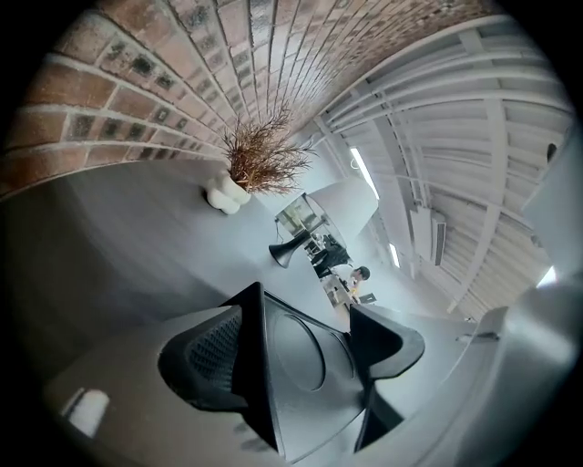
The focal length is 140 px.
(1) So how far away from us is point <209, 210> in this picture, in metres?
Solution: 0.285 metres
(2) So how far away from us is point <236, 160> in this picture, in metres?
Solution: 0.260 metres
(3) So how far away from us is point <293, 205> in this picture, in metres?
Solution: 3.959 metres
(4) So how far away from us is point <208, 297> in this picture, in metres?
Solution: 0.153 metres
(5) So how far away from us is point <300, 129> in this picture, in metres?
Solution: 2.881 metres
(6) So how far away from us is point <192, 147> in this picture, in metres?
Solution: 0.448 metres
